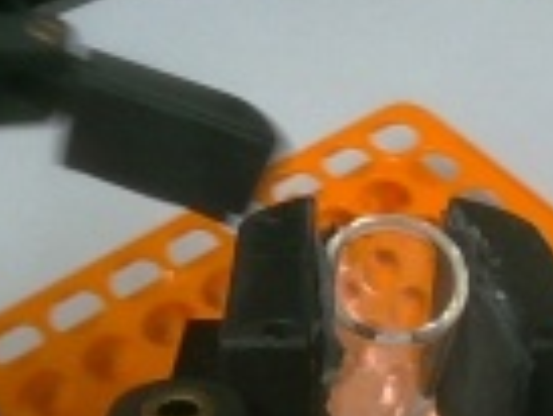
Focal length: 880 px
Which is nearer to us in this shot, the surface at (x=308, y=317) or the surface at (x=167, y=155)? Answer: the surface at (x=308, y=317)
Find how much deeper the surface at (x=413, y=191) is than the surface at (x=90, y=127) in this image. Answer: 14.8 cm
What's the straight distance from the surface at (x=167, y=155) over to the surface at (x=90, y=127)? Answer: 1.5 cm
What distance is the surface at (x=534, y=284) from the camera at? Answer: 8.3 cm
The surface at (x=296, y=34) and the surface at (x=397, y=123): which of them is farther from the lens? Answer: the surface at (x=296, y=34)
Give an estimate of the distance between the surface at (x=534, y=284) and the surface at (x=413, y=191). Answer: 23.2 cm
